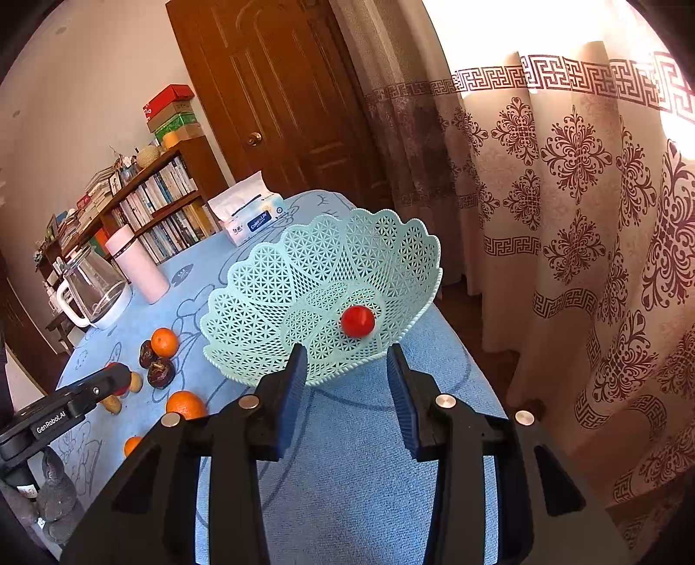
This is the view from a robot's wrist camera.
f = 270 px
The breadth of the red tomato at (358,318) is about 2.7 cm.
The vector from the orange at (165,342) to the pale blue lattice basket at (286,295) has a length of 17.2 cm.
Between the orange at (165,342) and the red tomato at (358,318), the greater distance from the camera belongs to the orange.
